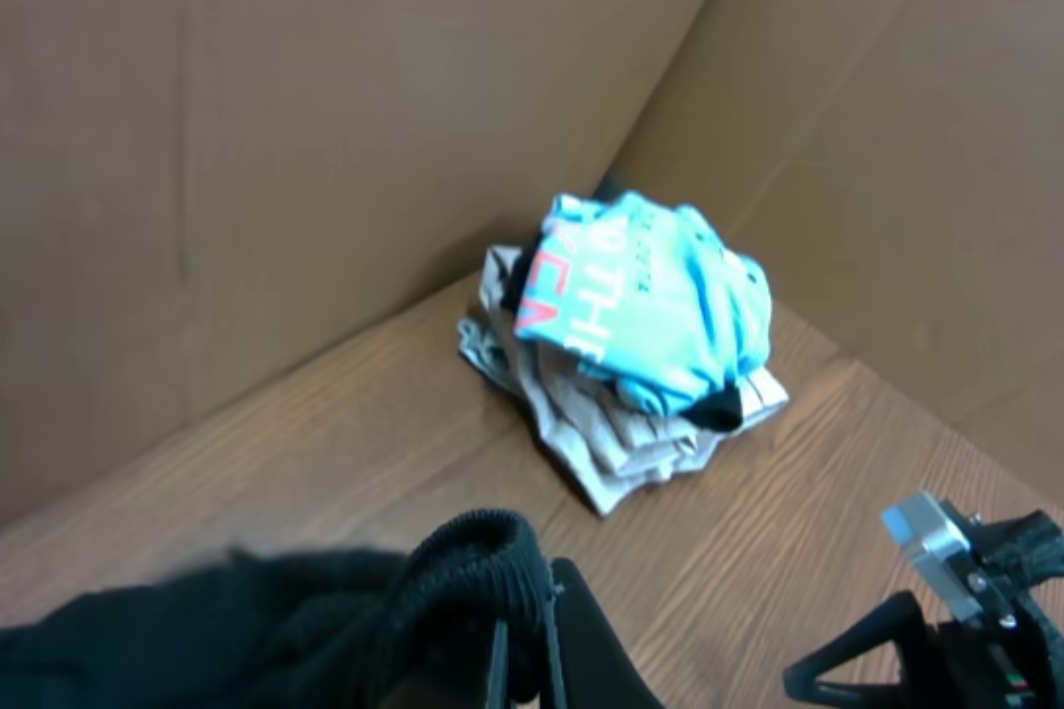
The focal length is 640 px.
**Question:** Please work out how wide the garment seen at x=643, y=298 is. Measure in mm. Leave out the unit.
**Answer:** 235

**Question:** Which is nearer to us in this shot, the garment seen at x=643, y=298 or the black fabric seen at x=288, y=631?
**Answer:** black fabric

